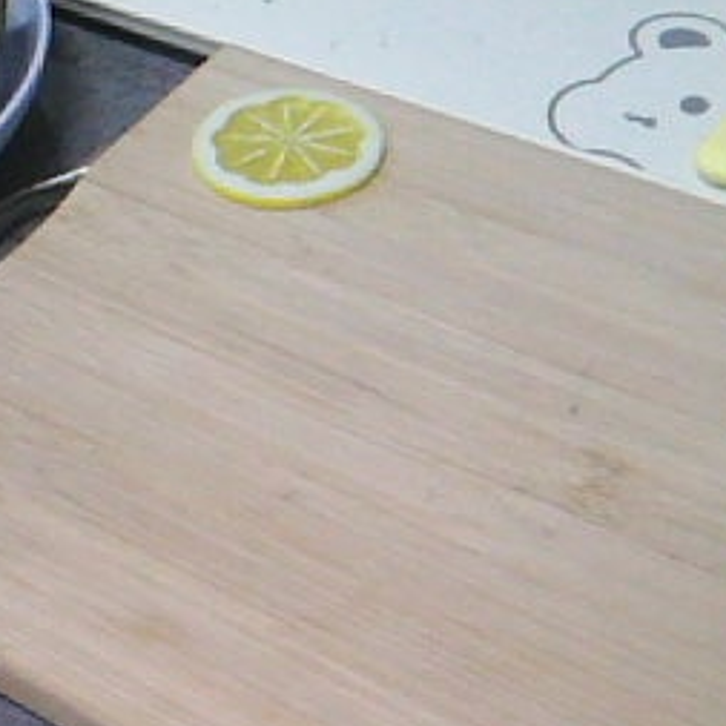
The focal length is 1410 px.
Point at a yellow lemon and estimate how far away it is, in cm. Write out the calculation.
Position in the image: (279, 150)
Opposite edges: (193, 149), (383, 149)
Apparent size = 383 - 193 = 190 px
Physical size: about 5.8 cm
Depth = focal length * physical size / apparent size = 1410 * 5.8 / 190 = 43.0 cm
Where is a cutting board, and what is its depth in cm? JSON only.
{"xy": [466, 474], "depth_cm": 35.2}
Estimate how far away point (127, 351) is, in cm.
38.8
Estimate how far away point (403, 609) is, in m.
0.33
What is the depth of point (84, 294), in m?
0.40
